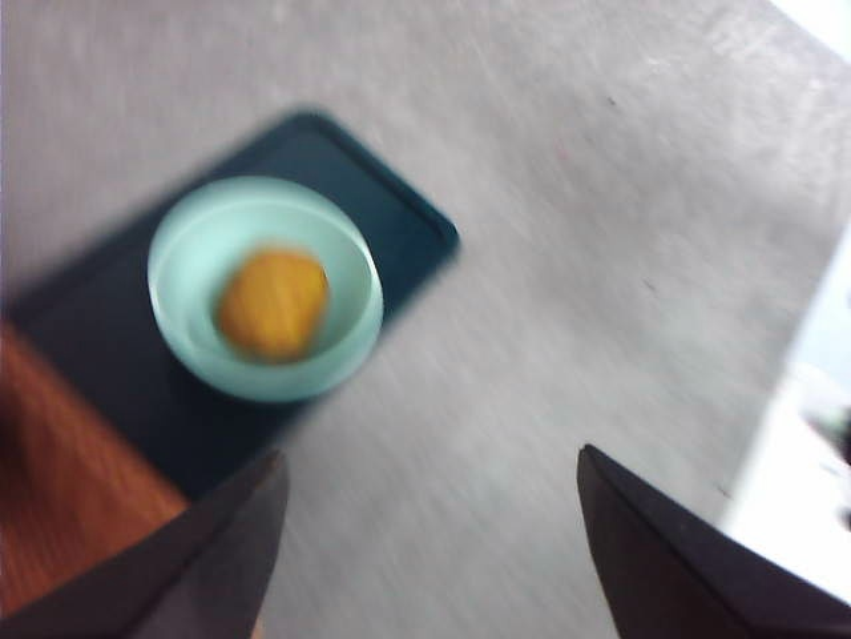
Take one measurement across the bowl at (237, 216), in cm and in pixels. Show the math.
True size ≈ 12.5 cm
Opposite edges: (154, 316), (372, 261)
Size in pixels = √((372 − 154)² + (316 − 261)²) = 225 px
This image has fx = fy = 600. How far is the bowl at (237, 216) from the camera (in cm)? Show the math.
Depth = focal length × true size ÷ size in pixels = 600 × 12.5 ÷ 225 = 33.3 cm
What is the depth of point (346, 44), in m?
0.516
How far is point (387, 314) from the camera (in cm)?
41.2
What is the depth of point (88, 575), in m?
0.079
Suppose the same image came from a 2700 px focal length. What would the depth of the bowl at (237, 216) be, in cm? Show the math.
Depth = focal length × true size ÷ size in pixels = 2700 × 12.5 ÷ 225 = 150.0 cm
